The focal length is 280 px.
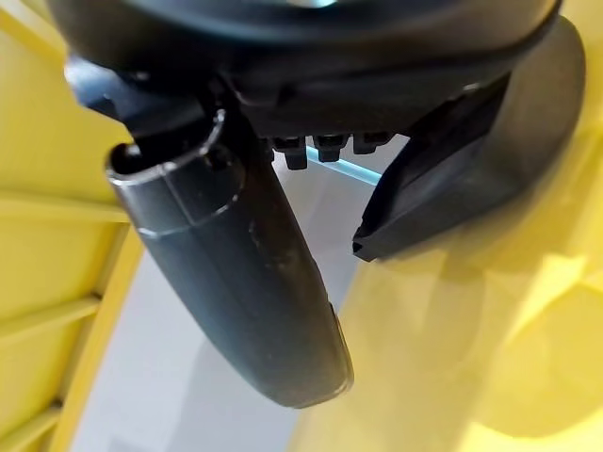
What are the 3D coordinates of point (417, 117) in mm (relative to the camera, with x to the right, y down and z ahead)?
(27, -27, 65)

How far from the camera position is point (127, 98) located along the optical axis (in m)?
0.051

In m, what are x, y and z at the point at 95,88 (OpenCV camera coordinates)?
(-0.036, -0.026, 0.050)

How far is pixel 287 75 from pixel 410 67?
0.072 feet

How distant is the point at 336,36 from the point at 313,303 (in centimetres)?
5.6

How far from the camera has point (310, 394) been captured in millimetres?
83

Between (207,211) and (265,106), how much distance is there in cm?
2.6

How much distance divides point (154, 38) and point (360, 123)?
1.77 inches

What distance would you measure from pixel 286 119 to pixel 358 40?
2.4 cm

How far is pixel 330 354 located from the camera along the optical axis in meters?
0.082

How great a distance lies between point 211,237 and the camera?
0.179ft

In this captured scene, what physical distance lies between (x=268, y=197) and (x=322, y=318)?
3.7 cm

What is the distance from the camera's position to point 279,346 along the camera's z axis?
0.233 feet

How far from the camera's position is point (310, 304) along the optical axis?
0.071 m

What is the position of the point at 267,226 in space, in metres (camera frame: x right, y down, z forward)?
(-0.007, -0.002, 0.059)

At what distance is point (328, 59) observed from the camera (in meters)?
0.049

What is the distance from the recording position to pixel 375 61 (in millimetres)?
50

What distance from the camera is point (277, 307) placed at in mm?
66
